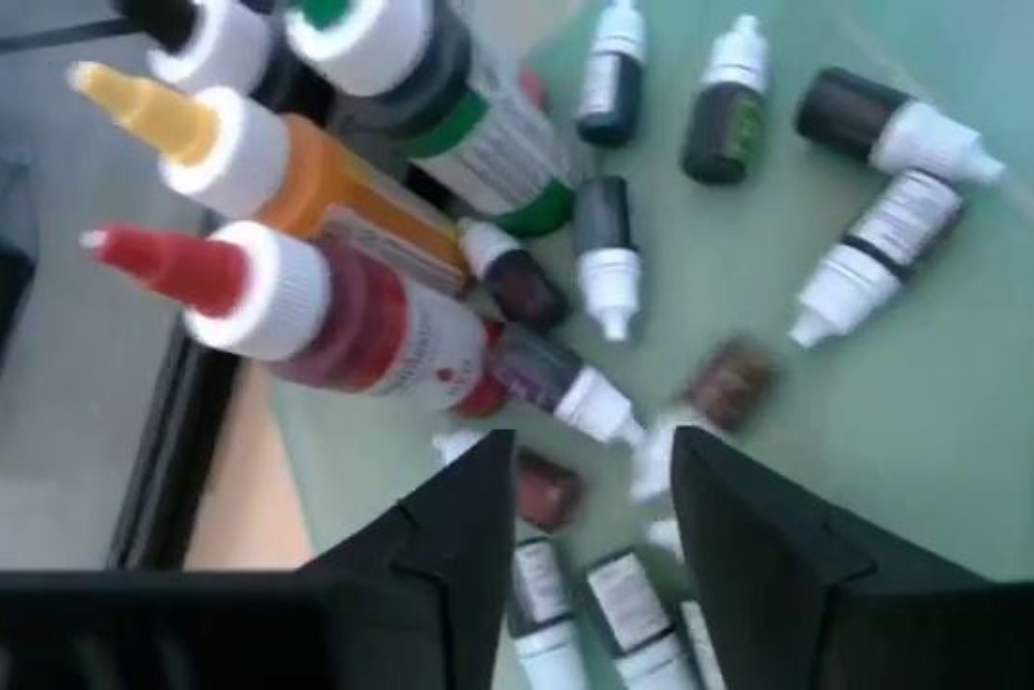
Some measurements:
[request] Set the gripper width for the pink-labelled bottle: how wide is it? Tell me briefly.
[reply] I'd put it at 2.9 centimetres.
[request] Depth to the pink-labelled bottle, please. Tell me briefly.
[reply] Around 12.7 centimetres.
